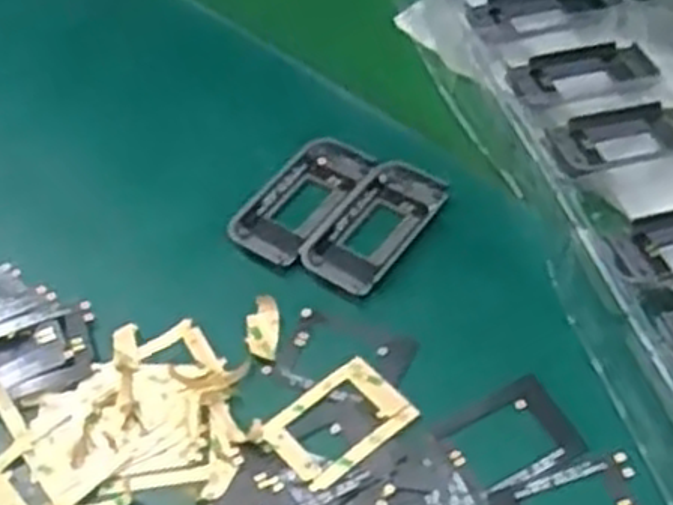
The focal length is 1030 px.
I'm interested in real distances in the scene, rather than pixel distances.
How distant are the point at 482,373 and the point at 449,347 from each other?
1.9 centimetres

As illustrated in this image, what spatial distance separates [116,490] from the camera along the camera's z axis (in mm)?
407

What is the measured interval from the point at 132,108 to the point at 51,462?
9.40 inches

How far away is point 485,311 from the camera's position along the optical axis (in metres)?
0.442

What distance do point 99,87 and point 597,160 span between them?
0.956 feet

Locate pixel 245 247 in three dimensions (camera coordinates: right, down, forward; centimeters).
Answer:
(-4.1, -0.2, 47.1)

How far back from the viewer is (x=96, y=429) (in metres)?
0.420

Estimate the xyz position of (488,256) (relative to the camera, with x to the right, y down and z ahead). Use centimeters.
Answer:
(6.9, 0.2, 46.3)

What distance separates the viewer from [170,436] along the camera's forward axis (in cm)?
41.6

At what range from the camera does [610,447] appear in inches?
15.62

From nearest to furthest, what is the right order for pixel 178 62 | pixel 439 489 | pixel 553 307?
1. pixel 439 489
2. pixel 553 307
3. pixel 178 62

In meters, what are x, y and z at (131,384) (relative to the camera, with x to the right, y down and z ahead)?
(-0.084, 0.054, 0.429)

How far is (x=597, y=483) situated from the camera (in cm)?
39.0

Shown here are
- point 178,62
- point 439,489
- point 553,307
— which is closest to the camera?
point 439,489

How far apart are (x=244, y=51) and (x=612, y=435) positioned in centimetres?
31.2

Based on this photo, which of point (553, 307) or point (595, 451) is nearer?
point (595, 451)

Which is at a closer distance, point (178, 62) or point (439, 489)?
point (439, 489)

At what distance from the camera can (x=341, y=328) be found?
445mm

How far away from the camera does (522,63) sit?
53.1 cm

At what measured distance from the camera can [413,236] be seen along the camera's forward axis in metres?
0.472

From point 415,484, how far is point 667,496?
9.4cm

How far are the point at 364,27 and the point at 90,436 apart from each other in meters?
0.319
